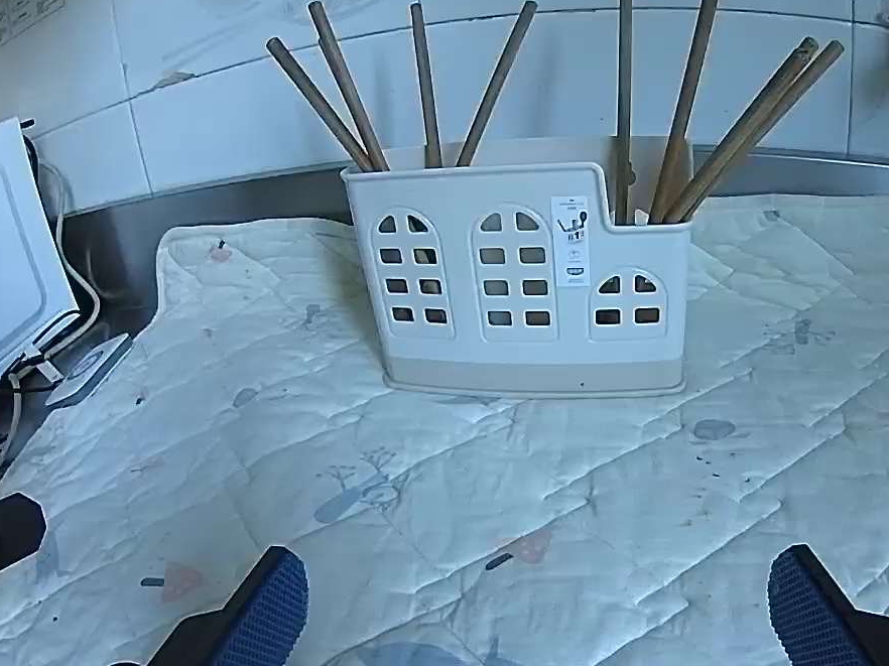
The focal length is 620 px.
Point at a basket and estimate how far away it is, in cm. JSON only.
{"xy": [504, 283], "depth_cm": 34.1}
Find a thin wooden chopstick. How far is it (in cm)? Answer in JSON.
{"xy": [320, 14], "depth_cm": 27.3}
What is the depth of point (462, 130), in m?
0.470
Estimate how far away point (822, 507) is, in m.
0.278
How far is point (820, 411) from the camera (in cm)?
34.0
